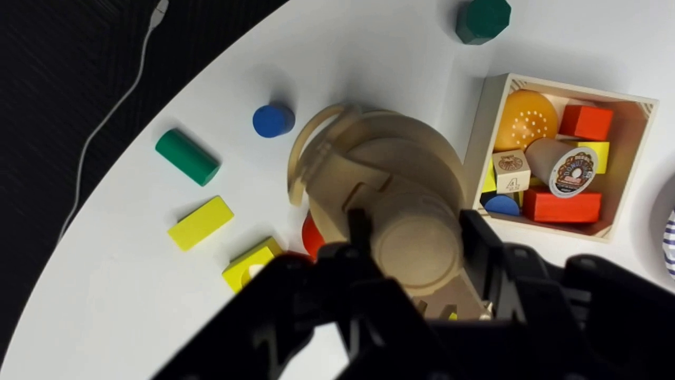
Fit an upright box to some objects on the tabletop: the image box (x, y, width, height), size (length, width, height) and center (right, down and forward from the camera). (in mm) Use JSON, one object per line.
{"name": "green cylinder block", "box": [155, 129, 64, 57], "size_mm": [63, 27, 30], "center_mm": [-150, -35, 401]}

